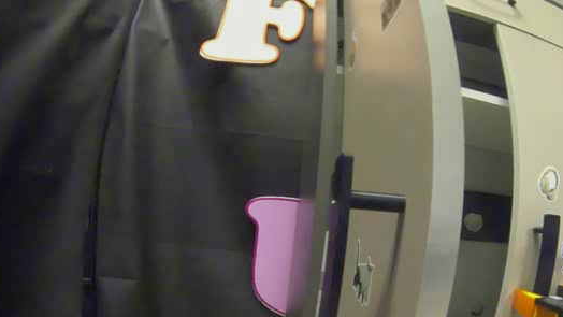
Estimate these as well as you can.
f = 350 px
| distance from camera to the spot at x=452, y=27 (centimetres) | 47.8 |
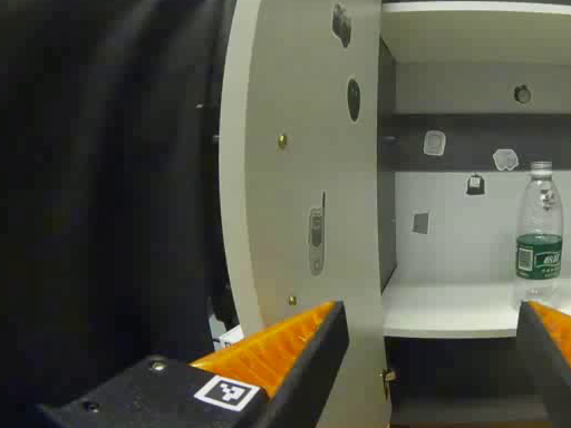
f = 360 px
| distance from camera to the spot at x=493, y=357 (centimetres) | 52.4 |
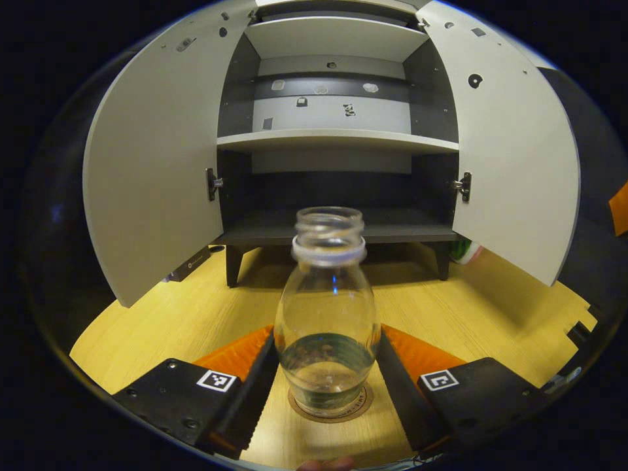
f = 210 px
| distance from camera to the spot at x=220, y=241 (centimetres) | 34.1 |
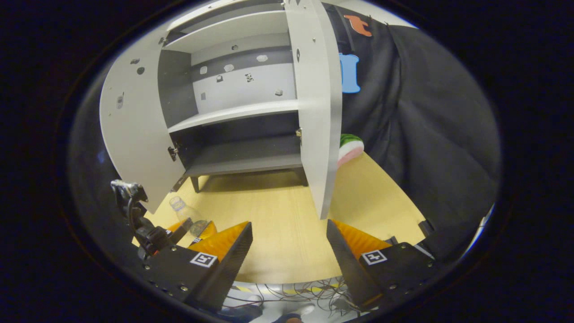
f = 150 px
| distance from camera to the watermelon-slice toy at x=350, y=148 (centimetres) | 55.1 |
